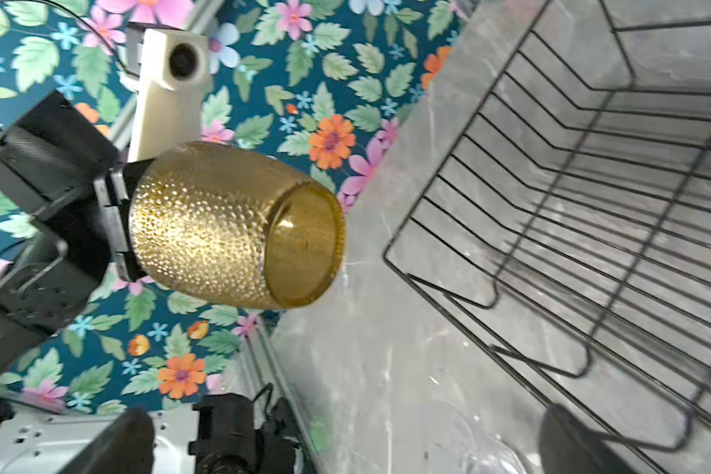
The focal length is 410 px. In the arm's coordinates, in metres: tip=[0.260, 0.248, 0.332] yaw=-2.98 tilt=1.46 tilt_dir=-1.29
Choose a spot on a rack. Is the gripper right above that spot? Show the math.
Rack: at (656, 218)
Where the gripper would land: below the image
Offset right in the image ≈ 0.097 m
Offset up in the image ≈ 0.235 m
Image right, in the arm's axes = (cos(yaw), sin(yaw)) = (cos(-2.98), sin(-2.98)) = (-0.987, -0.161)
Image up, in the arm's axes = (-sin(yaw), cos(yaw)) = (0.161, -0.987)
Move = offset right * image right + offset up * image up = 0.097 * (-0.987, -0.161) + 0.235 * (0.161, -0.987) = (-0.058, -0.248) m
Goal = tip + move = (0.260, 0.248) + (-0.058, -0.248) = (0.202, 0.000) m
Distance to move = sqrt((-0.058)^2 + (-0.248)^2) = 0.255 m
Lined up (within 0.02 m)? 0.255 >= 0.02, so no
